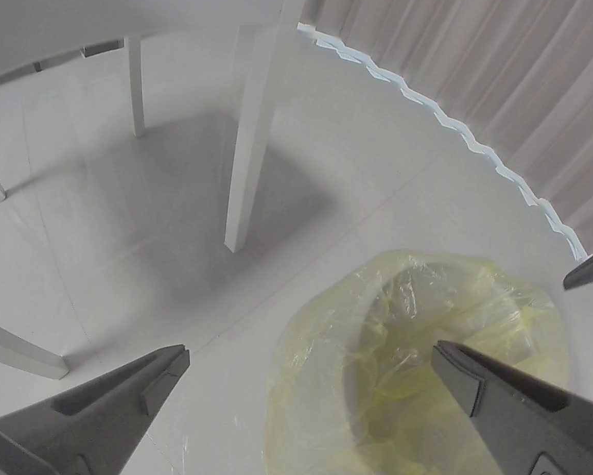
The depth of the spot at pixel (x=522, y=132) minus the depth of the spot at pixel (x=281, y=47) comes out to seventy centimetres.
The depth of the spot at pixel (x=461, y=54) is ninety-three centimetres.
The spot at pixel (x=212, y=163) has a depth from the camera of fifty-five centimetres.
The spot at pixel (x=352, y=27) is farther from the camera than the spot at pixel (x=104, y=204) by seventy-four centimetres.
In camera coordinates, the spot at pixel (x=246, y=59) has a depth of ninety-one centimetres.
